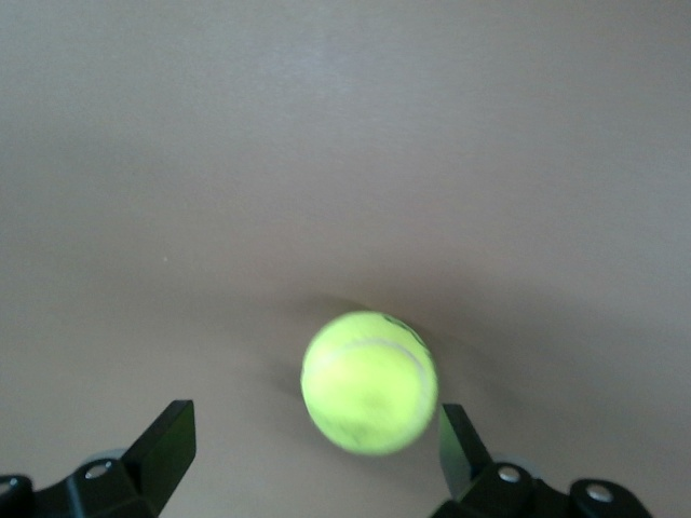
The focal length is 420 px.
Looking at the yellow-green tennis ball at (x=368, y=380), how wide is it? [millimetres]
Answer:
It measures about 66 millimeters.
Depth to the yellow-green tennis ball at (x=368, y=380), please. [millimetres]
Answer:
About 191 millimeters.
